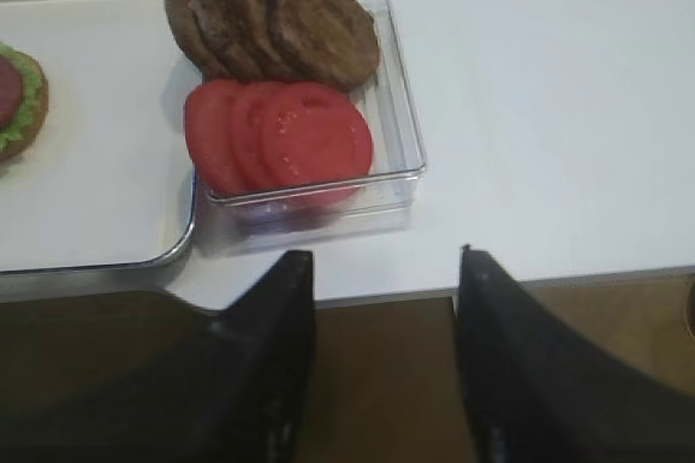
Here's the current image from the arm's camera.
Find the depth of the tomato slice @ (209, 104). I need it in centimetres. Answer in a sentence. The picture puts the tomato slice @ (209, 104) at a depth of 35.3 cm.
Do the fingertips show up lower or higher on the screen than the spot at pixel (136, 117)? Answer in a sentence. In the camera image, the fingertips appear lower than the spot at pixel (136, 117).
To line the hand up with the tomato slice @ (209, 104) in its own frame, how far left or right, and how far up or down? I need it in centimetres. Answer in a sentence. The alignment correction needed for the tomato slice @ (209, 104) in the tool frame is 10.5 cm left and 2.3 cm down.
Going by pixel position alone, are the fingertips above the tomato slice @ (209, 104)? No.
